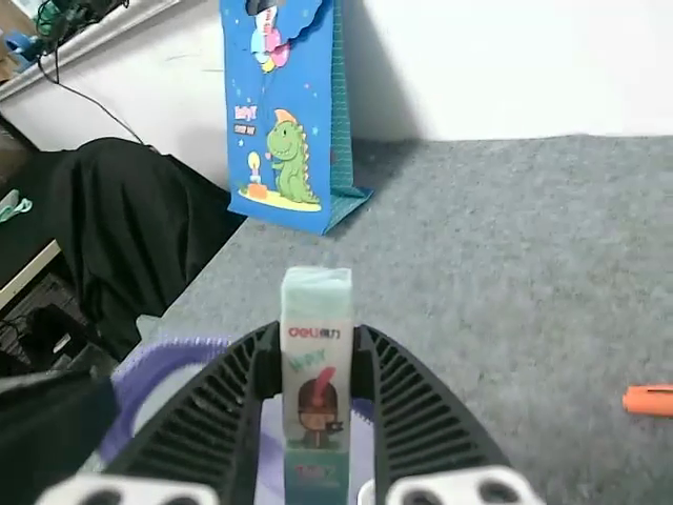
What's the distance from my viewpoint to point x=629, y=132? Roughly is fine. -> Seen from the camera, point x=629, y=132 lies at a depth of 402 mm.
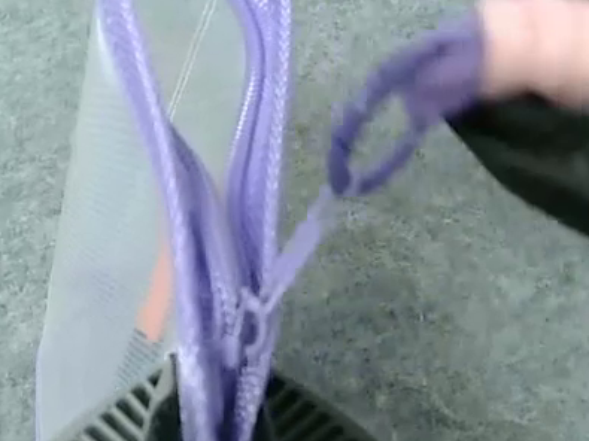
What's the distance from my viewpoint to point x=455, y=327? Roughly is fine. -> Seen from the camera, point x=455, y=327 lies at a depth of 261 mm.
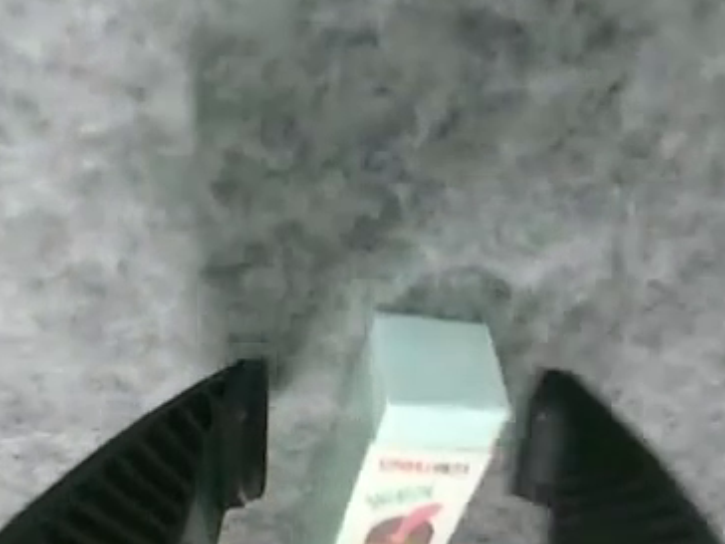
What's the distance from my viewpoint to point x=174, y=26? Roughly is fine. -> Seen from the camera, point x=174, y=26 lies at a depth of 94 mm.
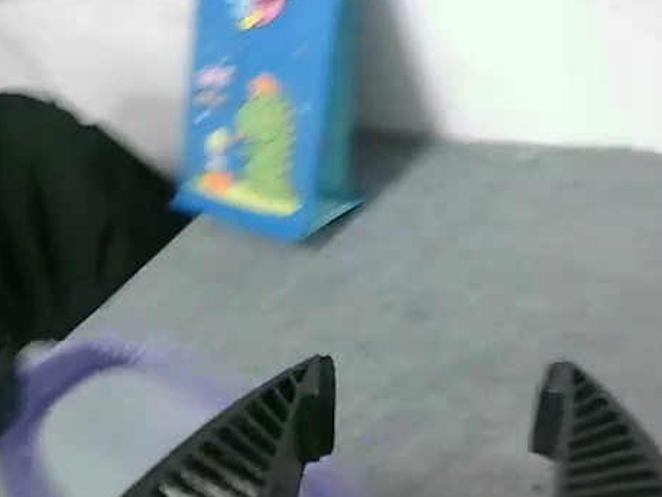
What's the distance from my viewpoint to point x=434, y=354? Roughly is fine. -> Seen from the camera, point x=434, y=354 lies at a depth of 388 mm.
